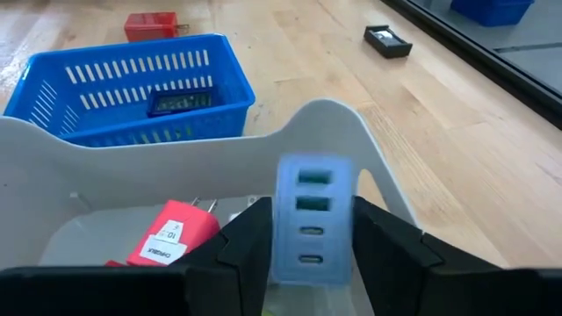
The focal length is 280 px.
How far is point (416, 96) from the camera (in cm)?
29.8
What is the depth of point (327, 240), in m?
0.096
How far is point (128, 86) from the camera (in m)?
0.249
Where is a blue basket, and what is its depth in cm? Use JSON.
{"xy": [84, 87], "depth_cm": 23.8}
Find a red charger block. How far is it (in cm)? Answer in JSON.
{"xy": [147, 25], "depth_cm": 32.6}
